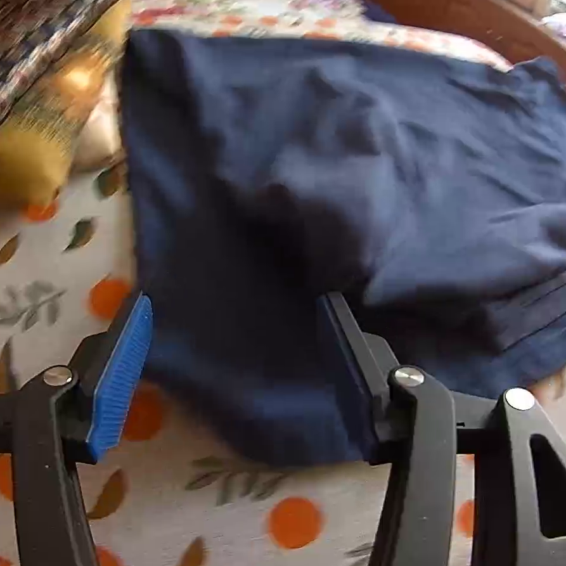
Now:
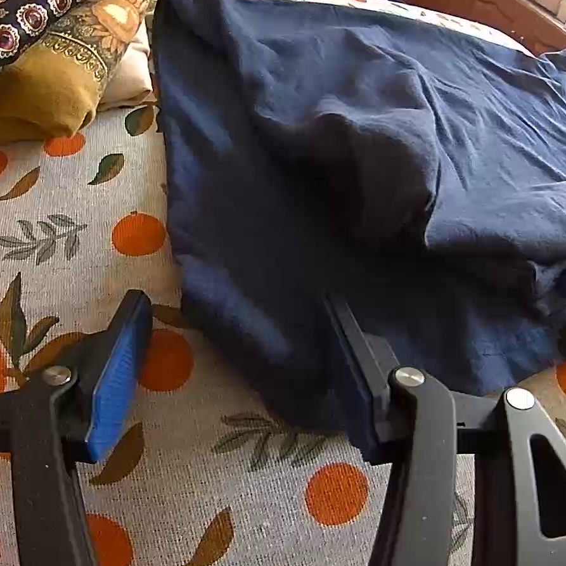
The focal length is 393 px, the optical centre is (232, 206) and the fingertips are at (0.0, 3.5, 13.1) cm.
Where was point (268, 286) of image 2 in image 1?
[231, 344]
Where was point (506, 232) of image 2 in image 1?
[456, 280]
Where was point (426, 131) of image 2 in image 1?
[381, 178]
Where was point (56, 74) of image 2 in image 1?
[24, 152]
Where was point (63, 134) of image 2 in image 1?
[37, 202]
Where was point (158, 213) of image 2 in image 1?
[129, 277]
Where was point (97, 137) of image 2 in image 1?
[70, 202]
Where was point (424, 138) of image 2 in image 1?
[378, 187]
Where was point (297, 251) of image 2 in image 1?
[255, 311]
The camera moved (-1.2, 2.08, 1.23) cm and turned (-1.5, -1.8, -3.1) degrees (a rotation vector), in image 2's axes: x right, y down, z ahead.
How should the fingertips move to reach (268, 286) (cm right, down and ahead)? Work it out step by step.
In image 1: (231, 344)
Lens distortion: too large to triangulate
Depth ~ 12.9 cm
Right of the camera = (x - centre x) * depth / focal length = (268 - 232) * 12.9 / 393 = 1.2 cm
Down from the camera = (y - centre y) * depth / focal length = (286 - 206) * 12.9 / 393 = 2.6 cm
Offset = (right, down, depth) - fingertips = (1.2, 2.6, 12.9) - (0.0, 3.5, 13.1) = (1.2, -0.9, -0.2) cm
Between the fingers? yes
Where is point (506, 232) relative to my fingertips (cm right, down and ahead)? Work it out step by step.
In image 1: (456, 280)
Lens distortion: too large to triangulate
Depth ~ 12.8 cm
Right of the camera ~ 10.9 cm
Down from the camera ~ 1.0 cm
Offset = (right, down, depth) - fingertips = (10.9, 1.0, 12.8) - (0.0, 3.5, 13.1) = (10.9, -2.5, -0.3) cm
Between the fingers? no
